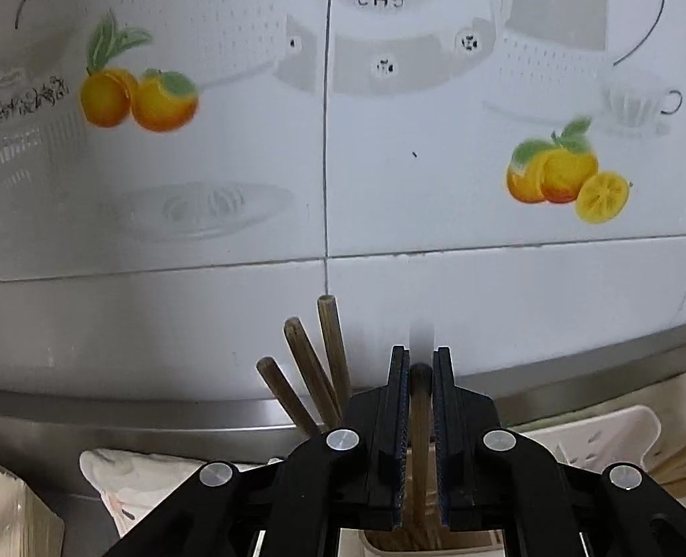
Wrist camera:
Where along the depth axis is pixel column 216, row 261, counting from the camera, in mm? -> 218 mm
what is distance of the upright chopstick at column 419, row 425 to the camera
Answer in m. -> 0.147 m
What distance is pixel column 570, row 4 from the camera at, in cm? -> 15.1 cm
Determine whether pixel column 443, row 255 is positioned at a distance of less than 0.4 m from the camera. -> yes
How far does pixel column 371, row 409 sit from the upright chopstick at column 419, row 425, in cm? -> 5.7 cm
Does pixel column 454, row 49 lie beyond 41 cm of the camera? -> no
